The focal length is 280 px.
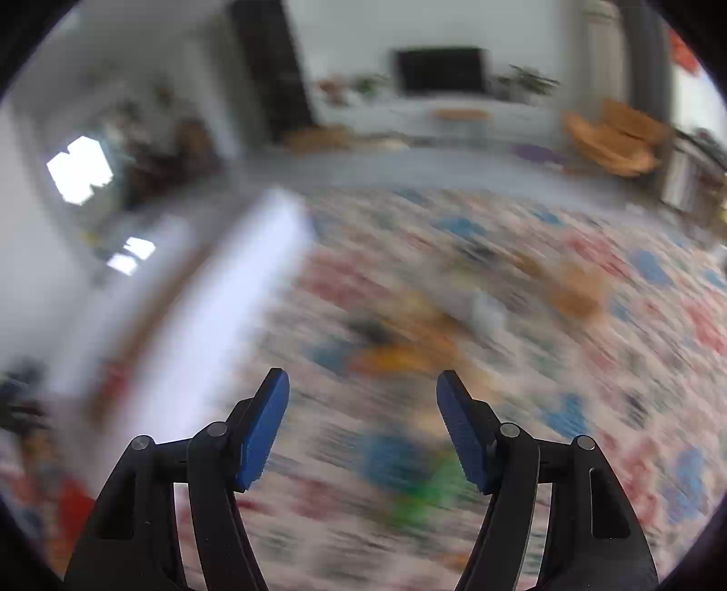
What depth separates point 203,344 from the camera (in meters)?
0.289

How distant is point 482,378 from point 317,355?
181mm

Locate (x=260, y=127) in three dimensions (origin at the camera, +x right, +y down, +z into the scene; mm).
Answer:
(-1262, -2215, 2922)

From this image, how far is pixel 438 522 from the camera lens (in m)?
0.173

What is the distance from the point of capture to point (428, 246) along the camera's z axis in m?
0.407

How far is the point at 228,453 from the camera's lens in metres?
0.065

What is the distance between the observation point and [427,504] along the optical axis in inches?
7.35

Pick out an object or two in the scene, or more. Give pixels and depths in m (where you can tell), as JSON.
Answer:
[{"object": "orange chair", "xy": [614, 137]}, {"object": "box wall", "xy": [236, 300], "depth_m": 0.324}]

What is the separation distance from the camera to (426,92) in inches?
84.17

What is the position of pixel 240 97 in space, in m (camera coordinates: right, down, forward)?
(-1.591, -2.747, 2.777)

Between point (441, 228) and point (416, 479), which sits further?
point (441, 228)

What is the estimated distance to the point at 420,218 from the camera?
460 millimetres

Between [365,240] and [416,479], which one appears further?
[365,240]

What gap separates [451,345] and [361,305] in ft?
0.402

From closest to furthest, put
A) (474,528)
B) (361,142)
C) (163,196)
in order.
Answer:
(474,528)
(361,142)
(163,196)

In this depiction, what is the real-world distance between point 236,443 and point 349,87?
127.66 inches

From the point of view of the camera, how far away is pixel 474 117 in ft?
6.339

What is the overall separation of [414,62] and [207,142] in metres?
3.079
